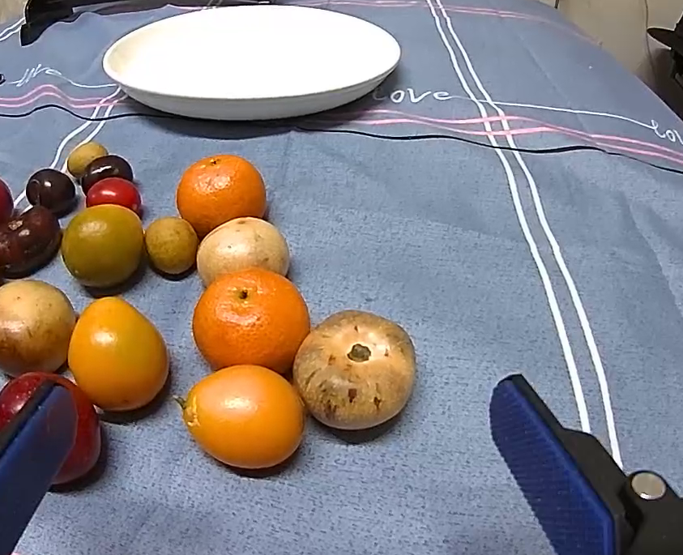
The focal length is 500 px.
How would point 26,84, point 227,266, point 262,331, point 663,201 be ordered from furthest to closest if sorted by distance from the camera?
point 26,84 > point 663,201 > point 227,266 > point 262,331

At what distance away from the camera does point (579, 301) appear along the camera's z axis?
22.6 cm

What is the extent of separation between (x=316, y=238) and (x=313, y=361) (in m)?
0.097

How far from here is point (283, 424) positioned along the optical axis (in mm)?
151

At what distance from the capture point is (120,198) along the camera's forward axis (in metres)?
0.243

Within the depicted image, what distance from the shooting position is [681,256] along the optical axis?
0.827 feet

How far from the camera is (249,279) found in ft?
0.606

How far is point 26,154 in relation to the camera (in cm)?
30.5

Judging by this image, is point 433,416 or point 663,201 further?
point 663,201

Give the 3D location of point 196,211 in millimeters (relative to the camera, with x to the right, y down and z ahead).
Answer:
(-69, -32, 231)

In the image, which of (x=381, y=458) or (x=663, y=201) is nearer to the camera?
(x=381, y=458)

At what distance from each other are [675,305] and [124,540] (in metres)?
0.272

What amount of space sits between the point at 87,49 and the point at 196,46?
140mm

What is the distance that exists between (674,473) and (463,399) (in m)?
0.099

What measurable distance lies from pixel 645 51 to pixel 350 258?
55.72 inches

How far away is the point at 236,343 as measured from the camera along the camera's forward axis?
0.172 m

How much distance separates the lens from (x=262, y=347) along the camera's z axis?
173 millimetres

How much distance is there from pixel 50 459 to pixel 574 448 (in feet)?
0.336

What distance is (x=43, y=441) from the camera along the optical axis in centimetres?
8.4

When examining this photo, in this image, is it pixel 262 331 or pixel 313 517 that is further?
pixel 262 331

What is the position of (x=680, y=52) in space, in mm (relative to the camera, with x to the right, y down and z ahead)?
(866, -526, 933)

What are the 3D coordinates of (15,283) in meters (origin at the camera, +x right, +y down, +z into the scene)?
(-0.136, 0.005, 0.178)

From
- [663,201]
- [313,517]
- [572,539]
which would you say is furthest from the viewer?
[663,201]
